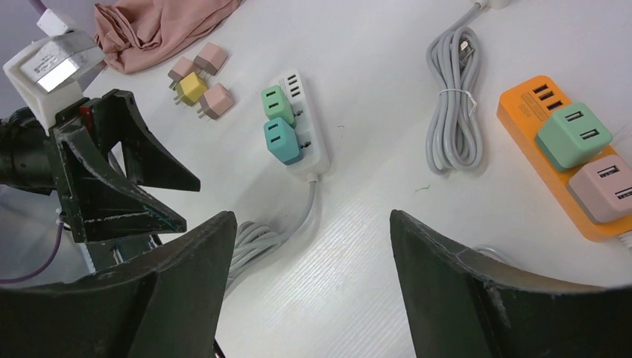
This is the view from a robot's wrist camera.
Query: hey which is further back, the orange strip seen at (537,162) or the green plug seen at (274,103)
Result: the green plug
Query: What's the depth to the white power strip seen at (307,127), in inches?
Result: approximately 16.3 inches
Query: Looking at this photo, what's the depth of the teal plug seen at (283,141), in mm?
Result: approximately 359 millimeters
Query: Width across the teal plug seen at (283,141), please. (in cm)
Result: approximately 3.5 centimeters
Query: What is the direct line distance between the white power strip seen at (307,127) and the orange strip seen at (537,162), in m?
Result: approximately 0.252 meters
